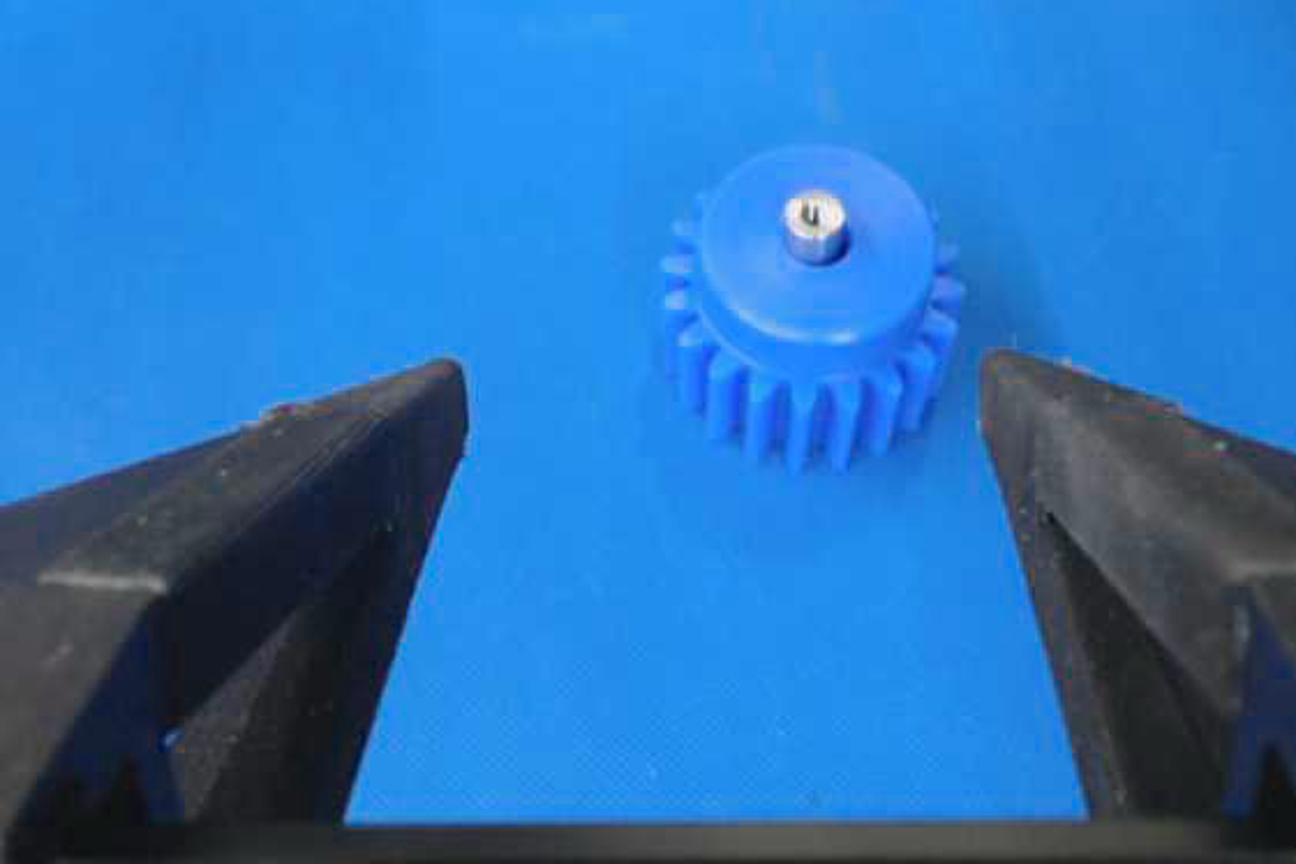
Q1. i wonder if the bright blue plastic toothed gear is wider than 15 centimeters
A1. nope

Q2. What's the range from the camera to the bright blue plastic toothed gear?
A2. 29.4 centimeters

